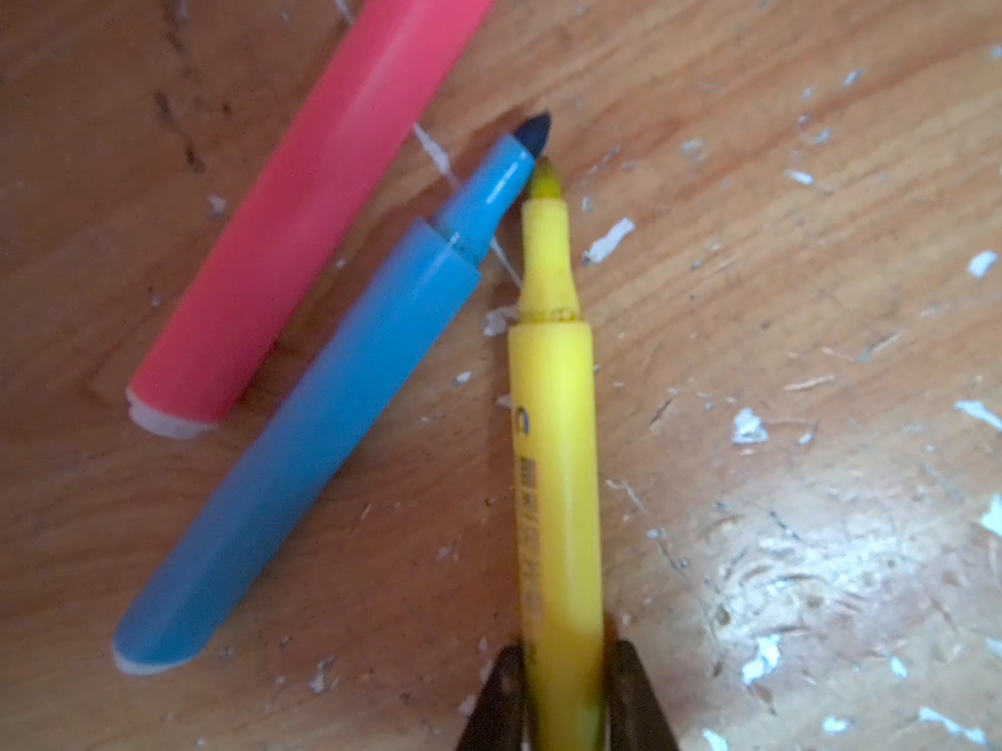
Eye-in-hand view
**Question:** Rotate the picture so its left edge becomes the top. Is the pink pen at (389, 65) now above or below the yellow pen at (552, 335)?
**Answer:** Above.

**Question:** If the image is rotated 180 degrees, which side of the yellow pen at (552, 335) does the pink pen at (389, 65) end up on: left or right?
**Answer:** Right.

